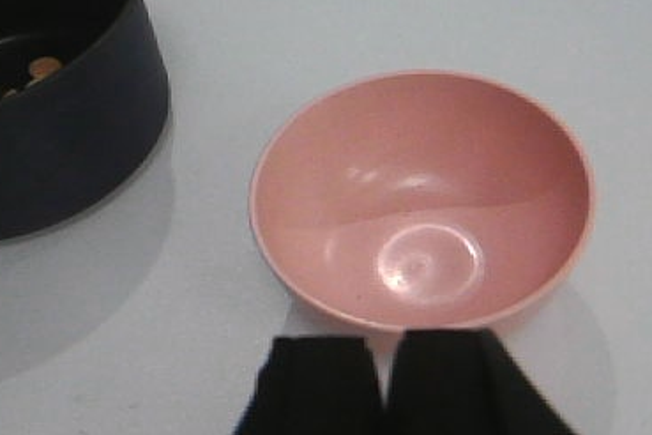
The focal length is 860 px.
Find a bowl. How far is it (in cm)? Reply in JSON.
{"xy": [423, 198], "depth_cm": 40.6}
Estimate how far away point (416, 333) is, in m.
0.114
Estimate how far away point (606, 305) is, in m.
0.370
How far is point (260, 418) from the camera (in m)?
0.095
